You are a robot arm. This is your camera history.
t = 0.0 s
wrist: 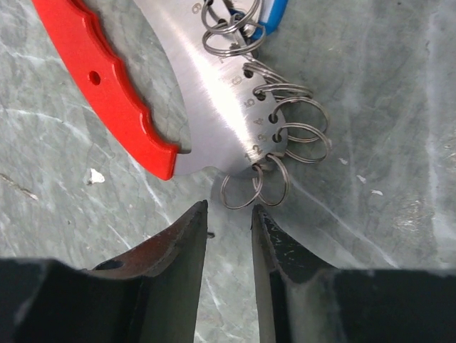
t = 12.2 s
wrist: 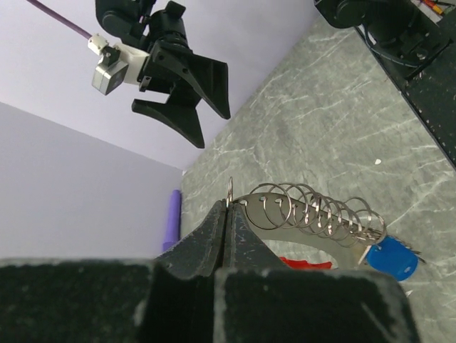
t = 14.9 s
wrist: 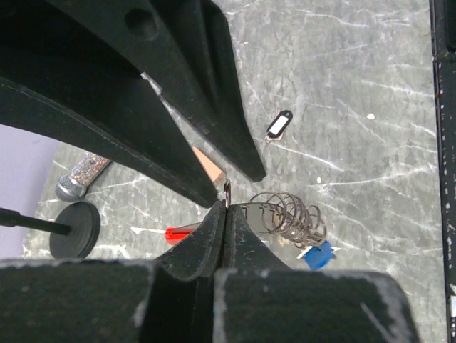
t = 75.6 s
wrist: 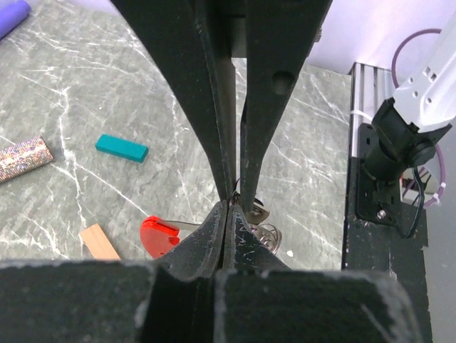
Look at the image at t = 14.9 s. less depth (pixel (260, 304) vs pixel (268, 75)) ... pixel (260, 304)
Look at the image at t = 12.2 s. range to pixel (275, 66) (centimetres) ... 82.1
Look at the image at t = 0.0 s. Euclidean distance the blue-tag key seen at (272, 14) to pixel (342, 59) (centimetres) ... 3.1
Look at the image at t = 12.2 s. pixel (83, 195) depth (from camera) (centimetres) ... 84.9
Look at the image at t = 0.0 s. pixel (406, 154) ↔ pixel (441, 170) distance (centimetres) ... 1.4
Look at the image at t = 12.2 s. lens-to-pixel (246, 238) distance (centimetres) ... 9.8
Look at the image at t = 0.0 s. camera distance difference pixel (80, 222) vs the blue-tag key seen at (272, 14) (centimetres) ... 10.1
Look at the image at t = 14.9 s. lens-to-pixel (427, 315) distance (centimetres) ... 29.3
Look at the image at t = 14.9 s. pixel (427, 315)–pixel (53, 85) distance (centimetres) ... 36.2
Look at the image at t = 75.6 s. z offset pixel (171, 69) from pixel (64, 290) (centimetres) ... 6.6
